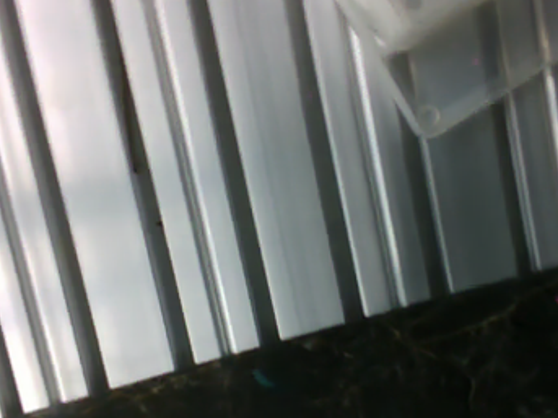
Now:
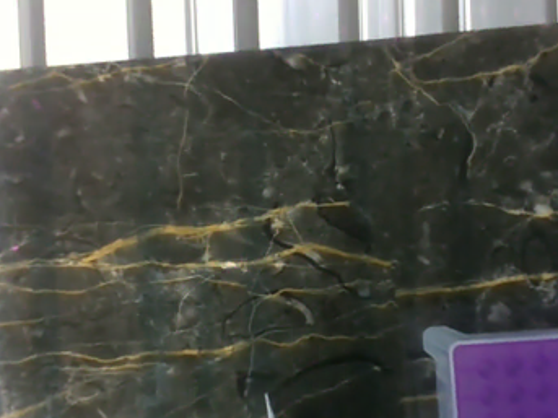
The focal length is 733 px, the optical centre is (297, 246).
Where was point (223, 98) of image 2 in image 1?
[258, 386]
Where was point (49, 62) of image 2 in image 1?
[111, 386]
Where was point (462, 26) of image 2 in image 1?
[448, 292]
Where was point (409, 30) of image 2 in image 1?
[402, 303]
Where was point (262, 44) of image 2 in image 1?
[282, 337]
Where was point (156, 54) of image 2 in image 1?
[197, 362]
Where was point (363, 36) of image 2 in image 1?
[365, 314]
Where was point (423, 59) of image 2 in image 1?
[418, 324]
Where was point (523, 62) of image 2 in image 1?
[502, 312]
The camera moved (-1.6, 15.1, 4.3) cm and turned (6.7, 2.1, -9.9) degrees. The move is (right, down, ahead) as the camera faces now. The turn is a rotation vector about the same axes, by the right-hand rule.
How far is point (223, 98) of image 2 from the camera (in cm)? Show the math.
Match in image 1: (258, 386)
Lens distortion: small
With the camera's turn undone = (258, 386) rotated by (-6.7, -2.1, 9.9) degrees = (198, 466)
Disparity in y = 466 − 98 = 368 px
Pixels from centre = 466 − 246 = 220 px
Depth = (focal length × move down − pixels from centre × move ahead) ÷ disparity = (733 × 15.1 − 220 × 4.3) ÷ 368 = (11068.3 − 946) ÷ 368 = 10122.3 ÷ 368 = 27.5 cm
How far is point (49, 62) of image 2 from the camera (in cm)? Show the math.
Match in image 1: (111, 386)
Lens distortion: small
With the camera's turn undone = (111, 386) rotated by (-6.7, -2.1, 9.9) degrees = (47, 441)
Disparity in y = 441 − 62 = 379 px
Pixels from centre = 441 − 246 = 195 px
Depth = (focal length × move down − pixels from centre × move ahead) ÷ disparity = (733 × 15.1 − 195 × 4.3) ÷ 379 = (11068.3 − 838.5) ÷ 379 = 10229.8 ÷ 379 = 27.0 cm
